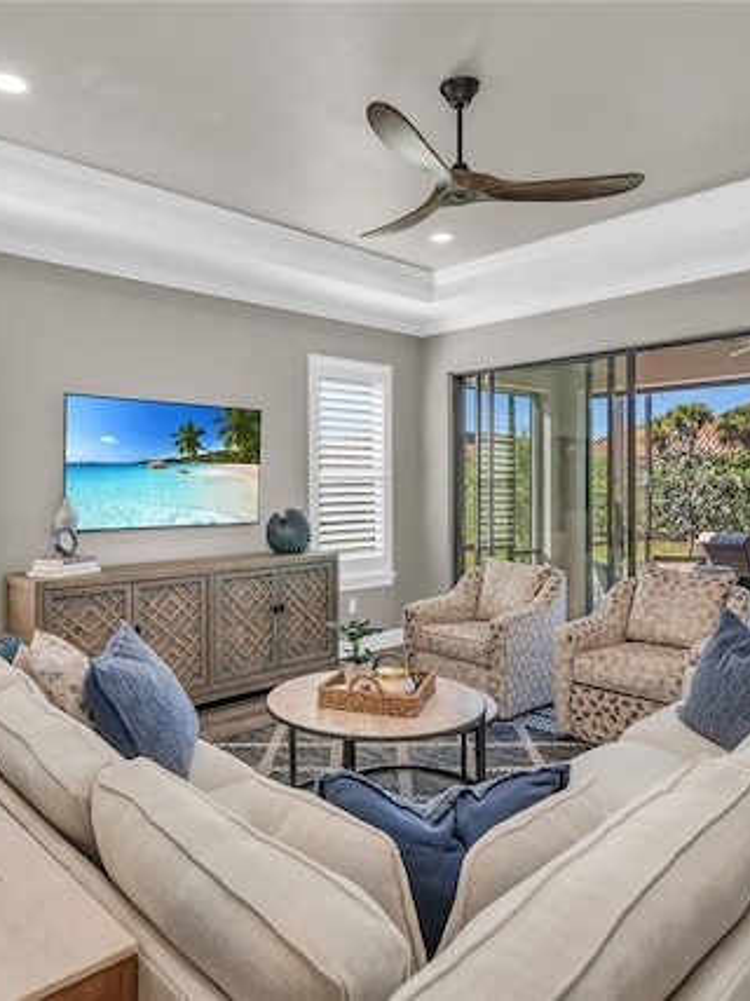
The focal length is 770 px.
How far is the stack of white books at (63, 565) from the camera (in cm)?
414.1
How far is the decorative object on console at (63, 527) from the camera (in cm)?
426.6
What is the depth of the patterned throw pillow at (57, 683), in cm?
215.2
